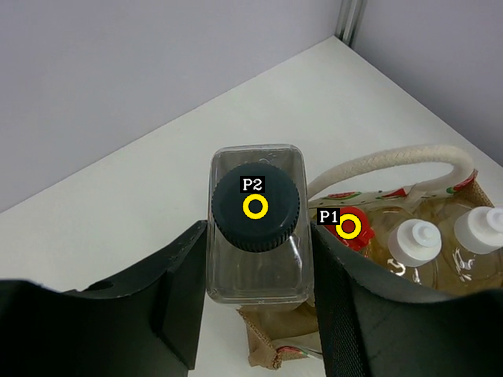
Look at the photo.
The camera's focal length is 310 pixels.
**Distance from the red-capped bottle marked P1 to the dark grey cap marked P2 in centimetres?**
Around 11.4 cm

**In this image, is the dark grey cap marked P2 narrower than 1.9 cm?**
No

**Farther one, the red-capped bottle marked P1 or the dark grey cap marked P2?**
The red-capped bottle

